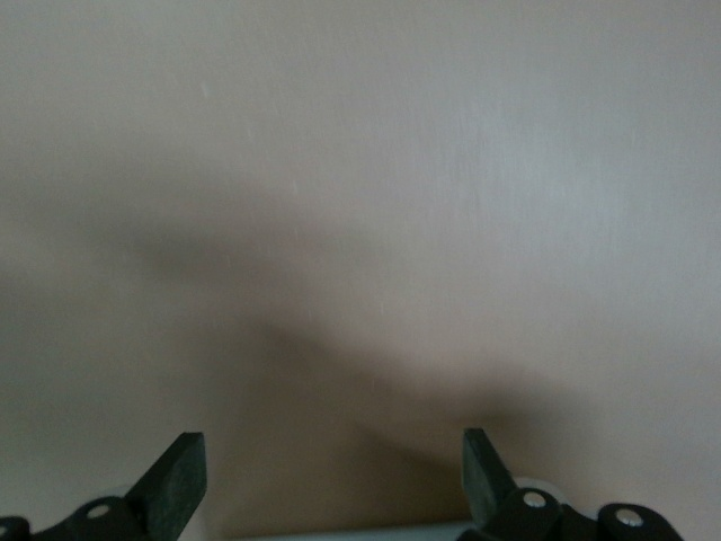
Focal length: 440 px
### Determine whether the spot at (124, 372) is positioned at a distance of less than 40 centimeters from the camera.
Yep.

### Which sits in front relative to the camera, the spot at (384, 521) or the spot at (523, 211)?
spot at (523, 211)

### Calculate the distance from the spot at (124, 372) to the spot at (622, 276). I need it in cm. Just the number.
28.0

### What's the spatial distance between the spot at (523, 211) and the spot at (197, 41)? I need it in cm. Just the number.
18.2

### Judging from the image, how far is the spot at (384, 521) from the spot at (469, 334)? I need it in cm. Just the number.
12.8

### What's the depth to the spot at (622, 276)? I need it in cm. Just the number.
23.6

